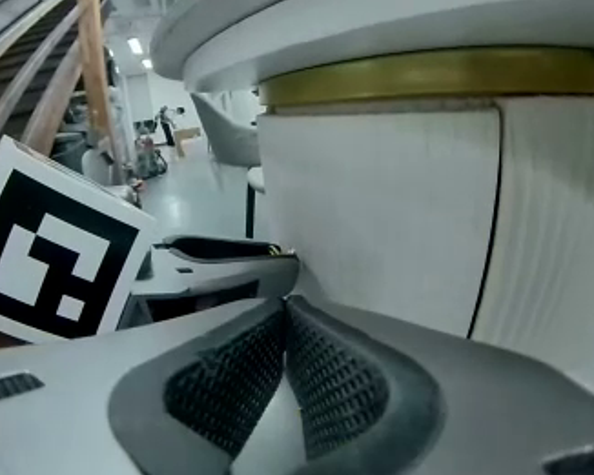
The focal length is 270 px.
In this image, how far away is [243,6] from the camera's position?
0.255 ft

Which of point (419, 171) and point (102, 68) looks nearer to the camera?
point (419, 171)

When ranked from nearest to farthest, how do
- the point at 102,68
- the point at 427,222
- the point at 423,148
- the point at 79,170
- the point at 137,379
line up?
the point at 137,379
the point at 423,148
the point at 427,222
the point at 79,170
the point at 102,68

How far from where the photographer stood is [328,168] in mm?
181

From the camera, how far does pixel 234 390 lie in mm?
83

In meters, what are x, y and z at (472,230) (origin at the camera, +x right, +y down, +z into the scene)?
(0.094, 0.000, 0.138)

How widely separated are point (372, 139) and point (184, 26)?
0.384 ft

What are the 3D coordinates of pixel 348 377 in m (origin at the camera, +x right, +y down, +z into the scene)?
(0.015, 0.040, 0.079)

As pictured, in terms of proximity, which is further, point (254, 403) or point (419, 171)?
point (419, 171)

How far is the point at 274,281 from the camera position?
0.189 meters

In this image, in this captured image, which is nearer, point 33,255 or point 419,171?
point 33,255

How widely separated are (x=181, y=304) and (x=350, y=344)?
10.6 cm

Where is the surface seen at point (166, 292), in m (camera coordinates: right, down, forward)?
(-0.065, 0.030, 0.137)

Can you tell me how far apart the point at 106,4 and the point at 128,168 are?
2092 millimetres

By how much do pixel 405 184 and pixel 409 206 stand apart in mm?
13

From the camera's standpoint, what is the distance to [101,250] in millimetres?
102

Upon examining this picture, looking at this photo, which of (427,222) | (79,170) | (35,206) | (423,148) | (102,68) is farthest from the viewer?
(102,68)

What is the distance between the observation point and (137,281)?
13.5 cm

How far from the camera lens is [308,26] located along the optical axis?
0.076 metres

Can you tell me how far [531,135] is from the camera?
0.334 feet

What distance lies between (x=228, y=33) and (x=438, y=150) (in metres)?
0.120

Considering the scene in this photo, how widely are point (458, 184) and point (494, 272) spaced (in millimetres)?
57

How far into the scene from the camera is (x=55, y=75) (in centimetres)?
116.4
